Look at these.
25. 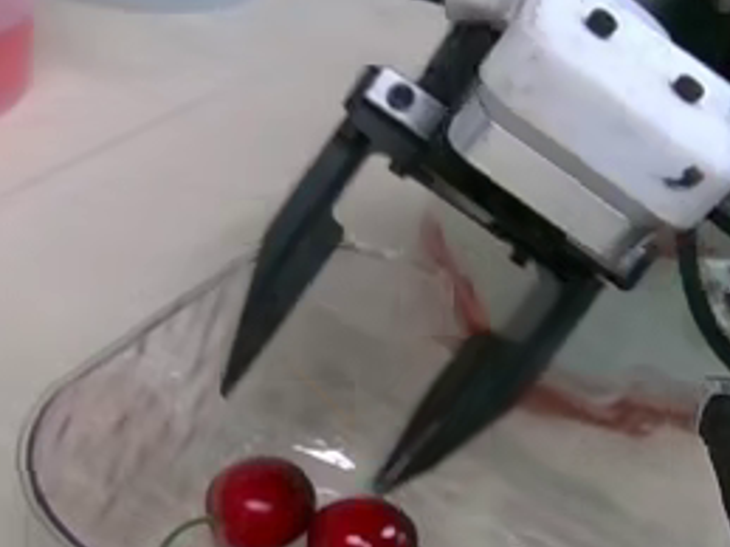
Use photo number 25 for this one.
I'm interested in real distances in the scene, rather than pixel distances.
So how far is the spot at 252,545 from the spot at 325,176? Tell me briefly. ~10.2 cm
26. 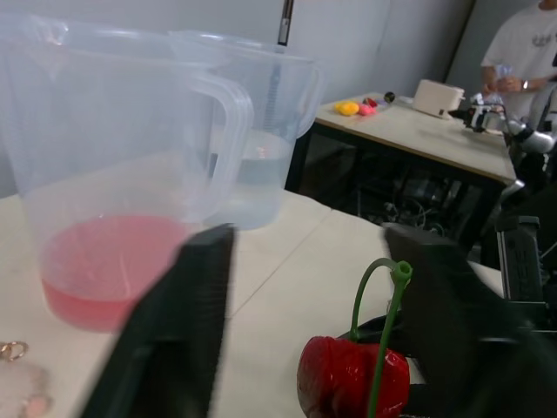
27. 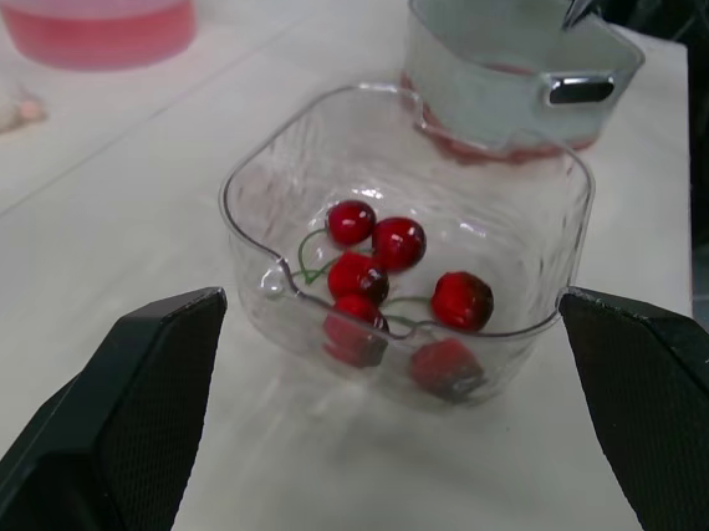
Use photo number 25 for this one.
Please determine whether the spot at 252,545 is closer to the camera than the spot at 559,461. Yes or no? Yes.
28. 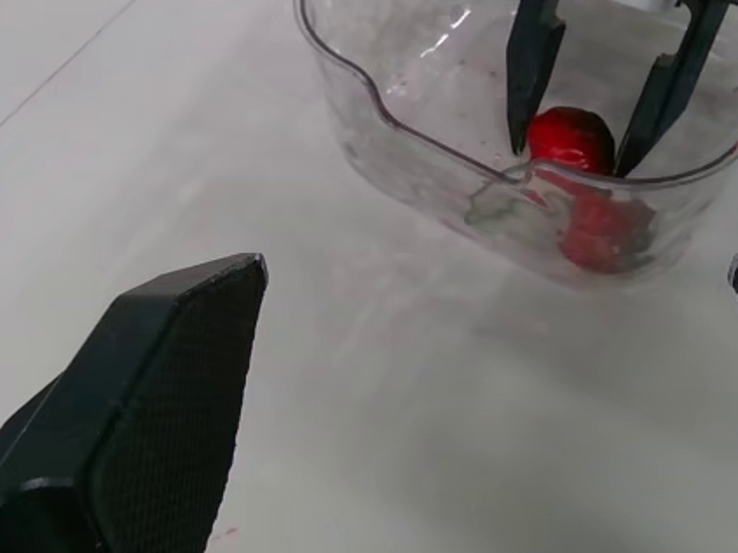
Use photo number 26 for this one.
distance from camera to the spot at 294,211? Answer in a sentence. It's 62.0 cm away.
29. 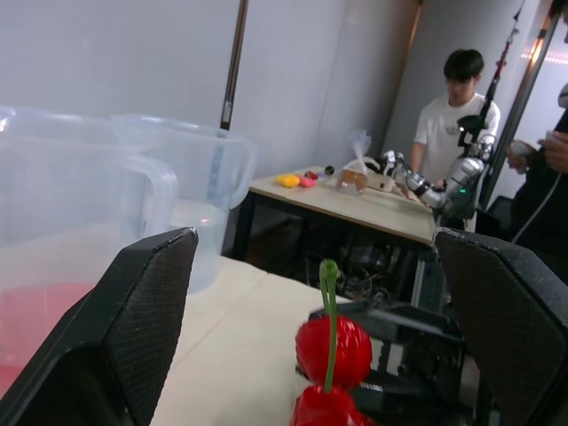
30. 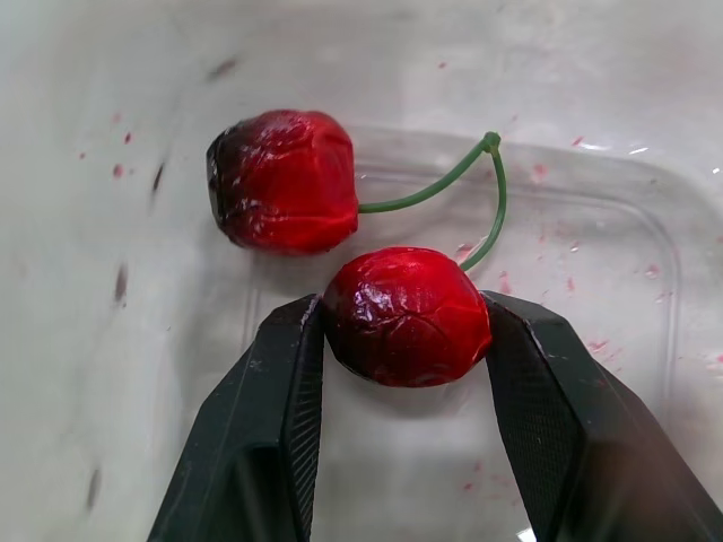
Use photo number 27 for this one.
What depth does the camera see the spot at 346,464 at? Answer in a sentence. That's 20.7 cm.
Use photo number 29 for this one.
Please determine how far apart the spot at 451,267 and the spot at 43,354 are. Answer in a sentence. It comes to 9.2 cm.
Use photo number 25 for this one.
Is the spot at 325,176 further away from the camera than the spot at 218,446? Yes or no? No.
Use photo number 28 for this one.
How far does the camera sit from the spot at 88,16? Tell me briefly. About 33.7 cm.
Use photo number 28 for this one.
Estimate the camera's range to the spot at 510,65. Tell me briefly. 23.3 cm from the camera.
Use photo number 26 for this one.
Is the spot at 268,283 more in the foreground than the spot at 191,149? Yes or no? No.
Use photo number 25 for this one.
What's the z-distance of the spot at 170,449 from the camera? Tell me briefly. Approximately 32.7 cm.
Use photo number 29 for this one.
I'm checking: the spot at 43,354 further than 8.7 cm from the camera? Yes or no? No.
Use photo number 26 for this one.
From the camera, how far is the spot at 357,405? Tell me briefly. About 8.0 cm from the camera.
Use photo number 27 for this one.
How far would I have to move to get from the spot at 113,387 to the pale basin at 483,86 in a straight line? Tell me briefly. Straight line: 31.2 cm.
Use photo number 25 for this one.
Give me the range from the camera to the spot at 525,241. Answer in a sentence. I'd estimate 28.1 cm.
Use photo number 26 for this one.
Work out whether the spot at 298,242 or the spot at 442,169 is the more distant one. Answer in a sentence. The spot at 442,169 is further away.
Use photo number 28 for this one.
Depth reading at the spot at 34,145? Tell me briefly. Maybe 29.8 cm.
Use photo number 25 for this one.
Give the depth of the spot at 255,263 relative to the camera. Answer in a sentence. The depth is 30.3 cm.
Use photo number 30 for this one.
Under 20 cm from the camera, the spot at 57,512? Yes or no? Yes.
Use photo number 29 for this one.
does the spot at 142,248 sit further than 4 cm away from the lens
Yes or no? Yes.
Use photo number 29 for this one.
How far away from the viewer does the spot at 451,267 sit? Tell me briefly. Around 9.3 cm.
